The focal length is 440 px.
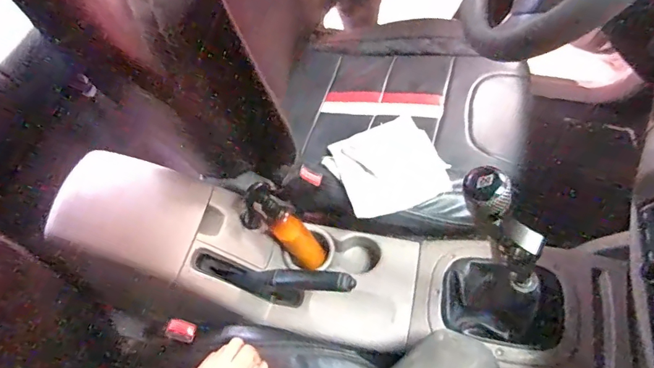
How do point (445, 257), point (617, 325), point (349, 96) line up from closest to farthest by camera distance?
point (617, 325), point (445, 257), point (349, 96)

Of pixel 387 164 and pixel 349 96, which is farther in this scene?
pixel 349 96

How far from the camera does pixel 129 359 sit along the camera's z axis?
70.0 cm

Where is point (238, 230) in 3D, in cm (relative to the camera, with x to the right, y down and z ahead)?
(-14.7, 7.7, 73.5)

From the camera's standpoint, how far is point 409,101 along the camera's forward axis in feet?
2.92

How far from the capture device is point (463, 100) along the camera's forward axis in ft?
2.77

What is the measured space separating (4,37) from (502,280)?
3.491ft

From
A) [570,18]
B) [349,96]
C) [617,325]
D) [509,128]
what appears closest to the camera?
[570,18]

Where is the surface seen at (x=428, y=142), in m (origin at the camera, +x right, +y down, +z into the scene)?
(0.184, -0.074, 0.803)

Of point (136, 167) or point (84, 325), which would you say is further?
point (136, 167)

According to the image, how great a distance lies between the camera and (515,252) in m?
0.49

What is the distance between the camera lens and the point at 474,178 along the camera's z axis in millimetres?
399

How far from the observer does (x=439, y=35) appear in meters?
0.91

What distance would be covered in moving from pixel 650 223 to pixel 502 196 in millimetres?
232

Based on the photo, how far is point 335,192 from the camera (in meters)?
0.82

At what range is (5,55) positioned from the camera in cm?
89.7

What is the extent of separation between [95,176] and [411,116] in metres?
0.56

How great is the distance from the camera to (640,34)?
517mm

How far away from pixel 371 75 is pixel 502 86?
0.875 feet

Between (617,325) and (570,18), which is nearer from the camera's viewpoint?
(570,18)

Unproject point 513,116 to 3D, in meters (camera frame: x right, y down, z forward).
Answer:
(0.354, -0.128, 0.840)

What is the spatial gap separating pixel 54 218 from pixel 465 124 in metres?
0.70

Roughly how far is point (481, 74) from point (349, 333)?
0.55m
